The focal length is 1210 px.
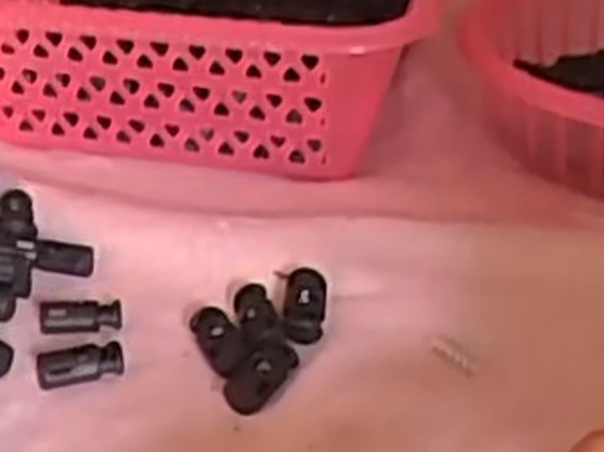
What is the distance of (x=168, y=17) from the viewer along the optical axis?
43.3 centimetres

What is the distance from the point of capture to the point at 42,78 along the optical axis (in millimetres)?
480

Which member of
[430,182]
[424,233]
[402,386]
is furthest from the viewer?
[430,182]

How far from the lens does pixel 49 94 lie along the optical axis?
0.485 m

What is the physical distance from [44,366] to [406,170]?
189mm

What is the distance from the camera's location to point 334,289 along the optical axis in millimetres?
413

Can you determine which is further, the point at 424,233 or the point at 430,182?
the point at 430,182

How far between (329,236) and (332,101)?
5.7 cm

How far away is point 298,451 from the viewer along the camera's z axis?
0.347 m

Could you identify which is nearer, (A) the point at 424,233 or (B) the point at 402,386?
(B) the point at 402,386

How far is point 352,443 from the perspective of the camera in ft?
1.164

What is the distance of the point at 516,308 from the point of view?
41.2 centimetres

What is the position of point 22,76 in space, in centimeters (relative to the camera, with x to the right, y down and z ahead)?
(-11.3, -6.1, 48.1)

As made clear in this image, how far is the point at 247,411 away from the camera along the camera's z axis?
1.207ft

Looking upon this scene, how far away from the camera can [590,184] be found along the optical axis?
1.572ft

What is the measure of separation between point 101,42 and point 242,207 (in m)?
0.083

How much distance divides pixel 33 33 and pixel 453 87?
0.632 ft

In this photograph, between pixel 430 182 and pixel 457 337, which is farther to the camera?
pixel 430 182

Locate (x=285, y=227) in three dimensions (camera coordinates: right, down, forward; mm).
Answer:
(-6, 1, 437)

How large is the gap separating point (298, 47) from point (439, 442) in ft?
0.502

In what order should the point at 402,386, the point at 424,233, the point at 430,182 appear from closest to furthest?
the point at 402,386
the point at 424,233
the point at 430,182

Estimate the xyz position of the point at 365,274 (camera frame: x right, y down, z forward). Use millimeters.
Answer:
(21, 16, 419)

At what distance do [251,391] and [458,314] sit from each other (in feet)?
0.268
